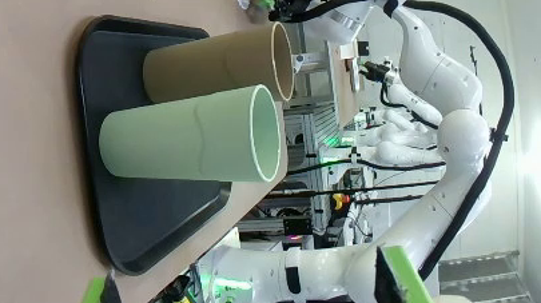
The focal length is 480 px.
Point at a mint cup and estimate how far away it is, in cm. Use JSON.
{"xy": [221, 136], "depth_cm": 38.6}
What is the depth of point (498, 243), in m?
4.351
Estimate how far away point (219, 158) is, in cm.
39.2
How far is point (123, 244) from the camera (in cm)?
46.6
